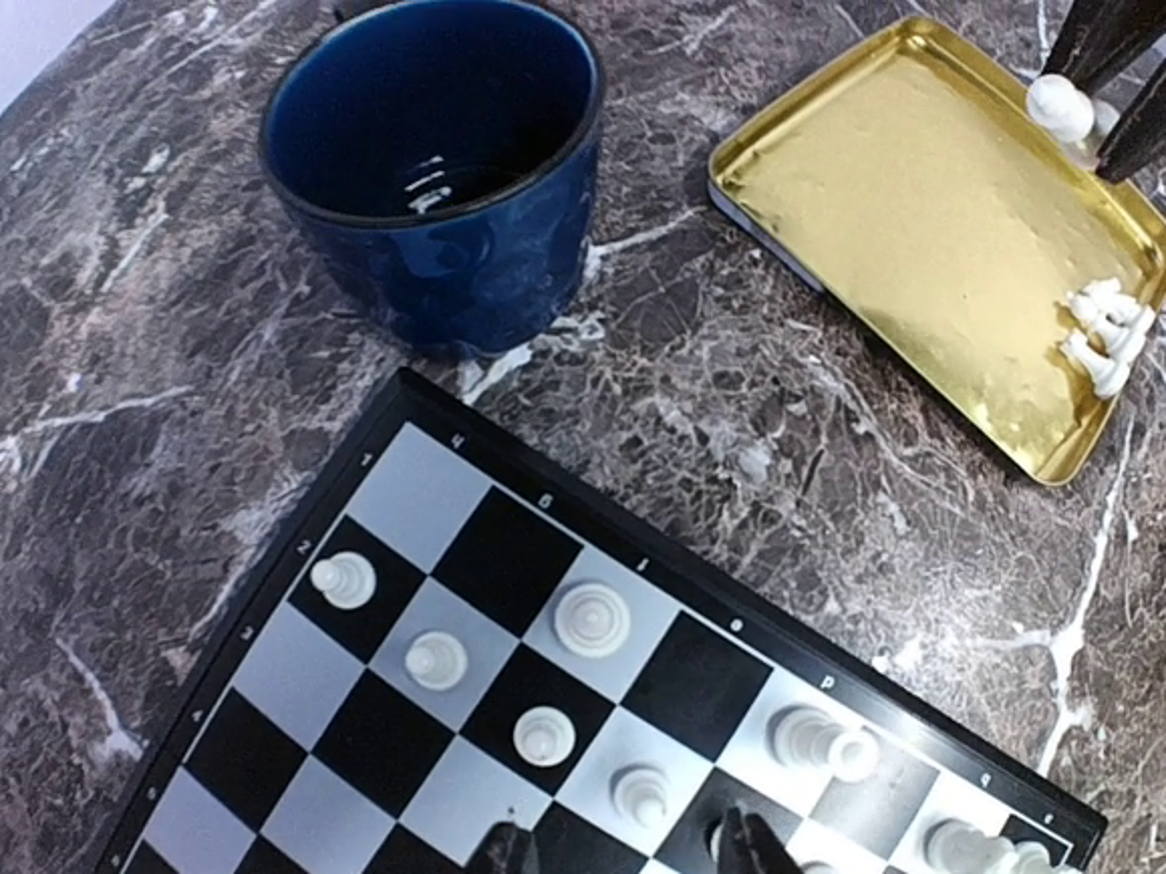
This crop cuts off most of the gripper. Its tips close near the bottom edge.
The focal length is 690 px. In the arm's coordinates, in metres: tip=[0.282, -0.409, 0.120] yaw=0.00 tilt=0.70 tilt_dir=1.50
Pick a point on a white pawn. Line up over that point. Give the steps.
White pawn: at (641, 796)
Spot straight below the gripper: (609, 771)
Gap right in the picture ≈ 0.009 m
Gap up in the picture ≈ -0.007 m
Picture right, in the arm's axes = (cos(yaw), sin(yaw)) = (cos(0.00), sin(0.00)) = (1.000, 0.000)
Picture up, in the arm's axes = (-sin(yaw), cos(yaw)) = (0.000, 1.000)
Move = gap right × picture right + gap up × picture up = 0.009 × (1.000, 0.000) + (-0.007) × (0.000, 1.000) = (0.009, -0.007) m
Target = tip + move = (0.282, -0.409) + (0.009, -0.007) = (0.291, -0.416) m
Distance to move = √(0.009² + (-0.007)²) = 0.011 m
Lined up already (within 0.02 m)? 0.011 < 0.02, so yes
